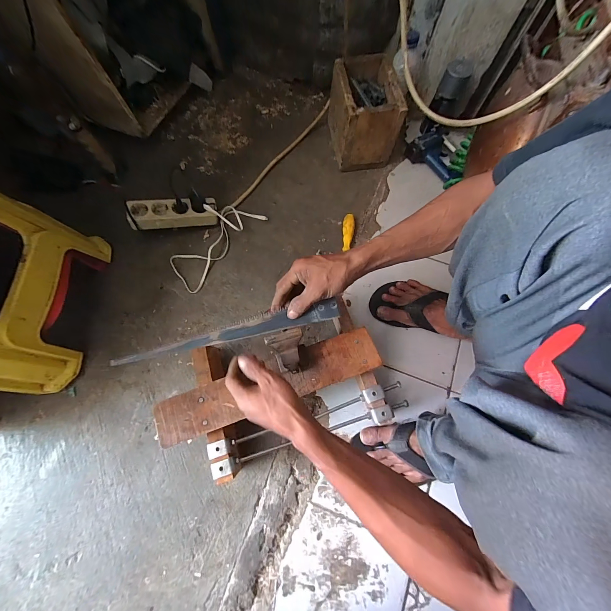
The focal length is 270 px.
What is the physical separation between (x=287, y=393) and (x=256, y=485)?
32.0 cm

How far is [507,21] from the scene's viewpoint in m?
0.60

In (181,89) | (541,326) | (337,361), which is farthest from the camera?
(181,89)

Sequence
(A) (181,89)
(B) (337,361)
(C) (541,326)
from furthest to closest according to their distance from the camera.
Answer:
(A) (181,89), (B) (337,361), (C) (541,326)

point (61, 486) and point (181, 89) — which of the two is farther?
point (181, 89)

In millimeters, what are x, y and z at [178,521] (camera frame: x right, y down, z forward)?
(-244, 416, 515)

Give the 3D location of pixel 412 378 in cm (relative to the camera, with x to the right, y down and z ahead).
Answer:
(23.6, 16.0, 58.5)

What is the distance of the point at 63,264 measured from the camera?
1.791ft

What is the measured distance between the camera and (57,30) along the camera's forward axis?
19.96 inches

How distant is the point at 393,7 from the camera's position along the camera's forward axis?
714mm

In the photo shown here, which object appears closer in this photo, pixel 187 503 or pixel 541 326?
pixel 541 326

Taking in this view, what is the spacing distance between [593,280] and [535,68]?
1.589 feet

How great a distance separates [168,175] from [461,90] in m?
0.81

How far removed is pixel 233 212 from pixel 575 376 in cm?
69.6

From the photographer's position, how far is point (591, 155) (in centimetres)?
19.9

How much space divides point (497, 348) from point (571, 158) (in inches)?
11.15

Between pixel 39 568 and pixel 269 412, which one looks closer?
pixel 269 412

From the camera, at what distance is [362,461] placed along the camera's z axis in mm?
322

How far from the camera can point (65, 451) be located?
21.71 inches

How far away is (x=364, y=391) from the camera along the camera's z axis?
0.50 meters

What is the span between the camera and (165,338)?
2.026ft

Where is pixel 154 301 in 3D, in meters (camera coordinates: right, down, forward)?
(-0.362, -0.008, 0.638)

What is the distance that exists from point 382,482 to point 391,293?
15.98 inches
